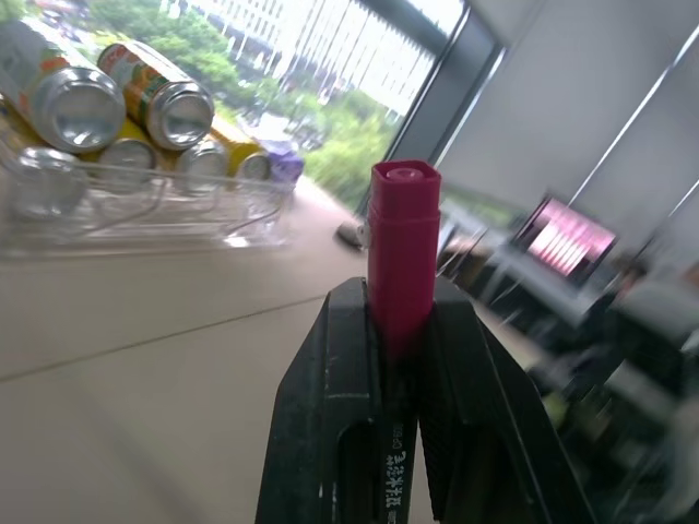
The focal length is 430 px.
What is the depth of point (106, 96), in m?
0.287
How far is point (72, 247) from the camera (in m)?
0.318
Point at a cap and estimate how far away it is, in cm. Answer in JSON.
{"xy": [403, 251], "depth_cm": 7.0}
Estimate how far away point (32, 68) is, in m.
0.281
